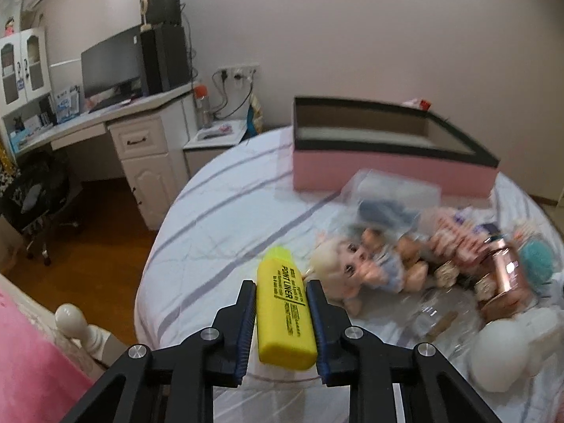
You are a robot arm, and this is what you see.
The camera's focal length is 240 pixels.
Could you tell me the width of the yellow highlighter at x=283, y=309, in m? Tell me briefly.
About 0.020m across.
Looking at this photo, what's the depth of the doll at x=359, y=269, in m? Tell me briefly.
0.137m or so.
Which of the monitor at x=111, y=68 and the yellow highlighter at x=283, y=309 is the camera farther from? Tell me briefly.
the monitor
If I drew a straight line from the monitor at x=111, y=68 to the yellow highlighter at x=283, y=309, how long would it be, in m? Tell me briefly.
1.670m or so.
